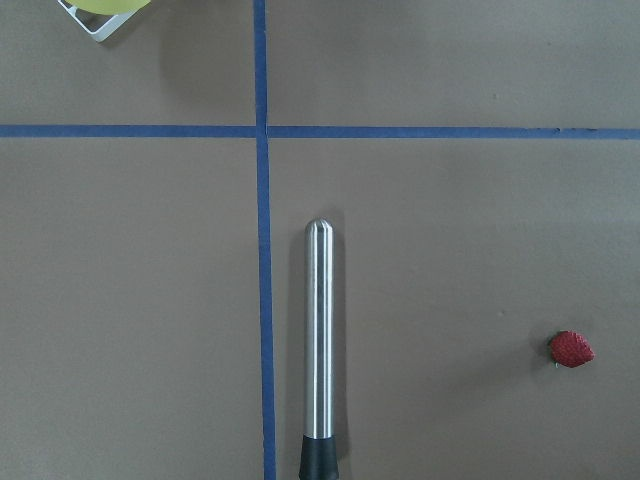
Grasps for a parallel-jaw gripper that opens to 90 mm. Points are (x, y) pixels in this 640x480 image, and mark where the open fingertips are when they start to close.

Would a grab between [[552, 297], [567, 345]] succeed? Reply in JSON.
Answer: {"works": false, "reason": "finger_hits_object"}

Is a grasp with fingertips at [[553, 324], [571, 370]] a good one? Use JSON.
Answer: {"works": true}

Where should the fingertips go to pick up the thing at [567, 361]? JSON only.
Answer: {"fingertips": [[554, 375], [571, 318]]}

